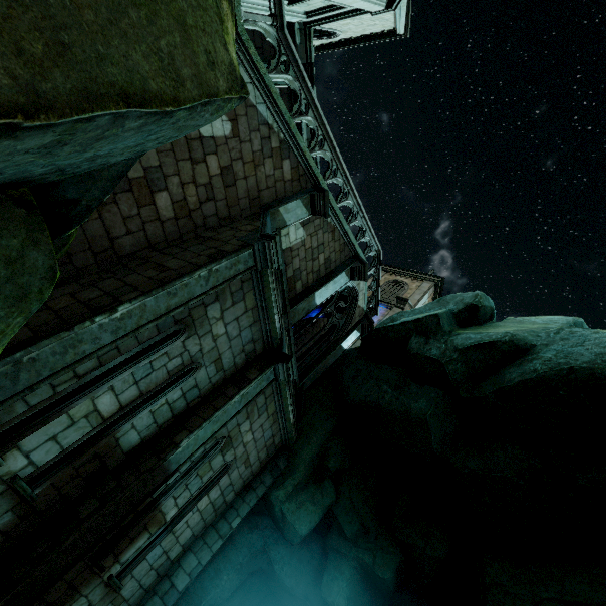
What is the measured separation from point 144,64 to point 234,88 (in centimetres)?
94

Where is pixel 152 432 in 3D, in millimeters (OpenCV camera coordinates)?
(-2907, 2496, 6257)

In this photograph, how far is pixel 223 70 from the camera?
2.13 metres

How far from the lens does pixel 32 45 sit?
103 cm

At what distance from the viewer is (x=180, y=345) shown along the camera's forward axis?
20.3 ft

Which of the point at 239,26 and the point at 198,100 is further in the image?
the point at 239,26

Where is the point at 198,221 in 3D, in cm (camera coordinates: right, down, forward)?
(-224, -176, 689)

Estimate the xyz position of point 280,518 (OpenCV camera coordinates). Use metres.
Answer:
(-0.66, 6.34, 9.58)

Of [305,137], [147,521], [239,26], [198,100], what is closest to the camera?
[198,100]

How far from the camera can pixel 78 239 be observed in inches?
207

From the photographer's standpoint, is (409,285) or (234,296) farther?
(409,285)

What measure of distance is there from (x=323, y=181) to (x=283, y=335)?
15.7 ft

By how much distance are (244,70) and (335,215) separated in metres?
5.03

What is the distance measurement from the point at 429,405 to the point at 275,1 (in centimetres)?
1012

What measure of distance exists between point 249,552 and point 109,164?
11.0 m

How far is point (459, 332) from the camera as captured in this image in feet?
30.7

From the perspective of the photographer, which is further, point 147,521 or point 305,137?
point 305,137

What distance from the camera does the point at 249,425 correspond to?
869cm

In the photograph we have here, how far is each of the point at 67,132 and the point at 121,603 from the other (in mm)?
9401

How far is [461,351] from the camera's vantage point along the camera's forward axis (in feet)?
28.5

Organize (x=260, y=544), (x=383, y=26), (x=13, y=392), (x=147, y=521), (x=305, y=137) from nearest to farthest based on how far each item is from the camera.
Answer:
(x=13, y=392) < (x=147, y=521) < (x=260, y=544) < (x=305, y=137) < (x=383, y=26)

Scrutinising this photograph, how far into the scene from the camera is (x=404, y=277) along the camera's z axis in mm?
27089

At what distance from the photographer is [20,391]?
3891 mm
